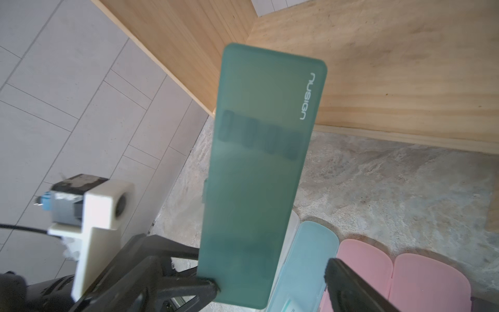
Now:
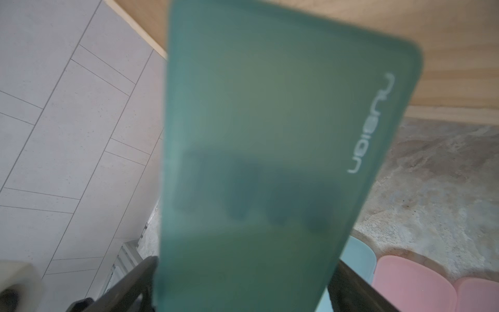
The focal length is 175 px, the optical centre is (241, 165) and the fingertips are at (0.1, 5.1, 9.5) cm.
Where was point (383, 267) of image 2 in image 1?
[344, 248]
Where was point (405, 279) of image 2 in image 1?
[359, 256]
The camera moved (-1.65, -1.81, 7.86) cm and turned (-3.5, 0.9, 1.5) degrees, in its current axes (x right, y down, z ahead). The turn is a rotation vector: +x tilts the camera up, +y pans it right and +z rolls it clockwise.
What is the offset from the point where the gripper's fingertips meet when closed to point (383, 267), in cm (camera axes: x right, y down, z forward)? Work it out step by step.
Same point in image 1: (344, 248)
Lens distortion: small
With the camera's turn undone = (344, 248) rotated by (3.5, -0.9, -1.5) degrees = (340, 232)
Disparity in x = 340 - 383 = -43 px
Pixels from centre = 340 - 241 = 99 px
Depth = (focal length * move right - pixels from centre * move ahead) / disparity = (175 * (-1.65) - 99 * 7.86) / (-43) = (-288.75 - 778.14) / (-43) = -1066.89 / (-43) = 24.8 cm
Right of the camera: about 20.2 cm
Down from the camera: about 13.4 cm
From the fingertips = (right, down, depth) - fingertips = (20.2, 13.4, 24.8) - (0.1, 5.1, 9.5) = (20.1, 8.3, 15.3) cm
Between the fingers? no
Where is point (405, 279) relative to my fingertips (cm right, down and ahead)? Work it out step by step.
Same point in image 1: (359, 256)
Lens distortion: small
With the camera's turn undone = (359, 256) rotated by (3.5, -0.9, -1.5) degrees = (354, 239)
Disparity in x = 354 - 405 = -51 px
Pixels from centre = 354 - 241 = 113 px
Depth = (focal length * move right - pixels from centre * move ahead) / disparity = (175 * (-1.65) - 113 * 7.86) / (-51) = (-288.75 - 888.18) / (-51) = -1176.93 / (-51) = 23.1 cm
Right of the camera: about 21.7 cm
Down from the camera: about 14.0 cm
From the fingertips = (right, down, depth) - fingertips = (21.7, 14.0, 23.1) - (0.1, 5.1, 9.5) = (21.6, 8.9, 13.6) cm
Between the fingers? no
